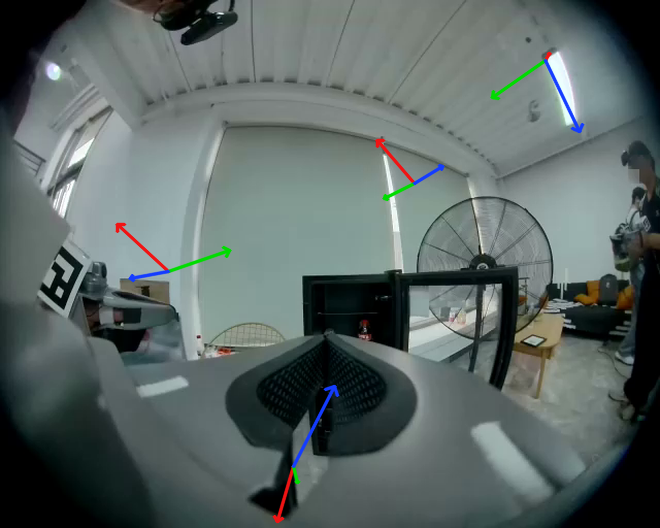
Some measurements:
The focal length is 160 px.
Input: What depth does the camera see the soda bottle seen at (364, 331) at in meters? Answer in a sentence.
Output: The soda bottle seen at (364, 331) is at a depth of 0.692 m.
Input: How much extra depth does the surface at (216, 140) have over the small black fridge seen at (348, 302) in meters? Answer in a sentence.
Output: The distance from the camera to the surface at (216, 140) exceeds that to the small black fridge seen at (348, 302) by 0.465 m.
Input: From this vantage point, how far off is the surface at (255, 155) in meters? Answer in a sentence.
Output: Measured from the camera, the surface at (255, 155) is 1.273 m away.
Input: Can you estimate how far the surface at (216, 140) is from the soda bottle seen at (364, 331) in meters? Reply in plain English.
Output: Straight-line distance, the soda bottle seen at (364, 331) to the surface at (216, 140): 2.070 m.
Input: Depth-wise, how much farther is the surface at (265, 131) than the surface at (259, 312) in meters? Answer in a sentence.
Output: The surface at (265, 131) is more remote from the camera than the surface at (259, 312) by 0.195 m.
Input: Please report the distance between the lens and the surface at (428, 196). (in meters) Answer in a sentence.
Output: In camera coordinates, the surface at (428, 196) has a depth of 1.666 m.
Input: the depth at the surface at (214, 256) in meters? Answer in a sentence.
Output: The depth at the surface at (214, 256) is 1.111 m.
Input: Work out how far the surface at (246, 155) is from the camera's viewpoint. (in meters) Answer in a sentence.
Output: As far as I can tell, the surface at (246, 155) is 1.255 m from the camera.
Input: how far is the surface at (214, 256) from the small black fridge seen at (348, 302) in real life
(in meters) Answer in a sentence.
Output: The small black fridge seen at (348, 302) and the surface at (214, 256) sit about 1.109 m from each other.
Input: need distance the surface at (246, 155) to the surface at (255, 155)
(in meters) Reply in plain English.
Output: Straight-line distance, the surface at (246, 155) to the surface at (255, 155): 0.081 m.
